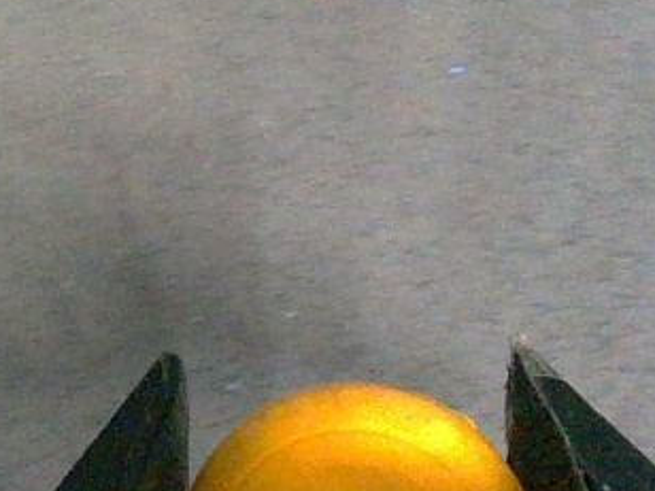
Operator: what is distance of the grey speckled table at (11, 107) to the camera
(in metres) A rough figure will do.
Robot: Roughly 0.38 m
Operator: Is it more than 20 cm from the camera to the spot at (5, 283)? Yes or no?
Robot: Yes
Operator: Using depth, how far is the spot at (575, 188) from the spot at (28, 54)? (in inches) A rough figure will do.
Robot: Roughly 10 in
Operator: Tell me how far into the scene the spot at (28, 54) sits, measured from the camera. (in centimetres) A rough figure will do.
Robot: Roughly 40 cm
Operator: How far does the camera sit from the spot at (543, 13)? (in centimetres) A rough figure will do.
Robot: Roughly 42 cm
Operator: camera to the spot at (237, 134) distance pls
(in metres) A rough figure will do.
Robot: Roughly 0.37 m
